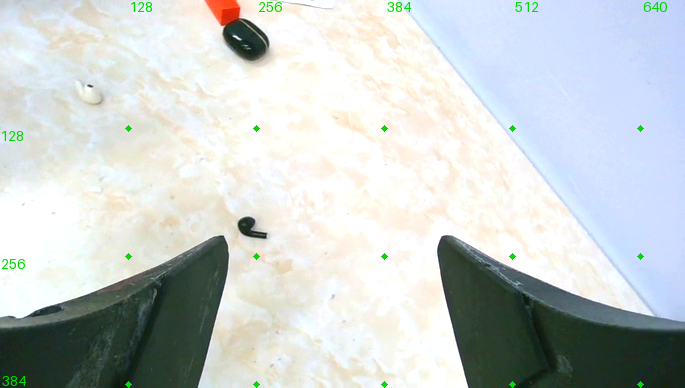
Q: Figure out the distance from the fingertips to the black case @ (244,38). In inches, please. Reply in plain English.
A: Estimated at 14.2 inches.
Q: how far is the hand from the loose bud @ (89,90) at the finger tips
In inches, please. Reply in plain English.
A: Estimated at 12.7 inches.
